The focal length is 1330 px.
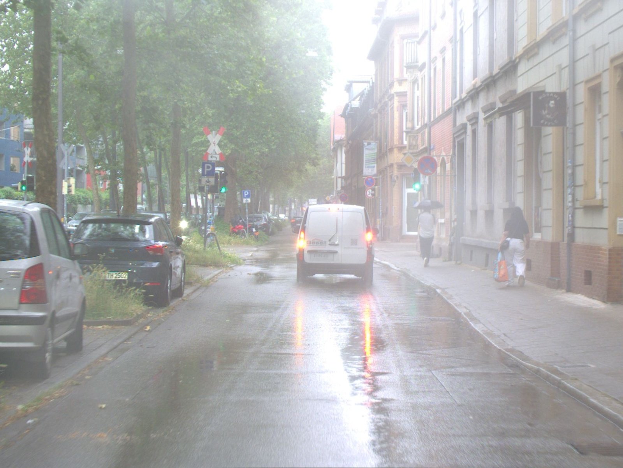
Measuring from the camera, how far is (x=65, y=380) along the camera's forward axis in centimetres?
1185

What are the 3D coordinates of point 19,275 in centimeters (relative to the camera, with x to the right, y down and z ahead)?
(-248, 35, 1134)

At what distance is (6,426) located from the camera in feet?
30.4

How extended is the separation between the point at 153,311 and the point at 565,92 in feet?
33.3

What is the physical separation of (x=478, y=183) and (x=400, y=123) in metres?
36.1

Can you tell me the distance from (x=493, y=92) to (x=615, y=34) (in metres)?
14.3

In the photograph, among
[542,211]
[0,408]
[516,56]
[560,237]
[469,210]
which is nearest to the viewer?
[0,408]

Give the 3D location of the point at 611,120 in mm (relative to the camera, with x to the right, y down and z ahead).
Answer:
(4936, -1860, 21934)

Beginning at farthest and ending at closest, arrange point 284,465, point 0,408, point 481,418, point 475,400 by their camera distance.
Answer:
point 475,400, point 481,418, point 0,408, point 284,465

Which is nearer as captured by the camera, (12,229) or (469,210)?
(12,229)

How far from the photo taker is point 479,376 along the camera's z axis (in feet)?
41.8

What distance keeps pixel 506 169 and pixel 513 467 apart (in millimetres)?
24938

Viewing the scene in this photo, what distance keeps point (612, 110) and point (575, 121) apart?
139cm

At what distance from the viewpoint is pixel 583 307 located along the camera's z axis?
20363 millimetres

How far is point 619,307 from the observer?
19.9 metres

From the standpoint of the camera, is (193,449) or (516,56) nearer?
(193,449)

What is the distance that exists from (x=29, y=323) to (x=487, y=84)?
84.2 ft

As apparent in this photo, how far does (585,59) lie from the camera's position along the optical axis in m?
22.8

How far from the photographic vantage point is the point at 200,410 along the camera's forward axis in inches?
405

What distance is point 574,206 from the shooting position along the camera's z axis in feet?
81.5

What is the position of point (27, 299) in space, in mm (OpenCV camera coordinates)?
(-2372, 545, 11182)

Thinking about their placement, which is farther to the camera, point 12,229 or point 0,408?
point 12,229

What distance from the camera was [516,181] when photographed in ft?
101
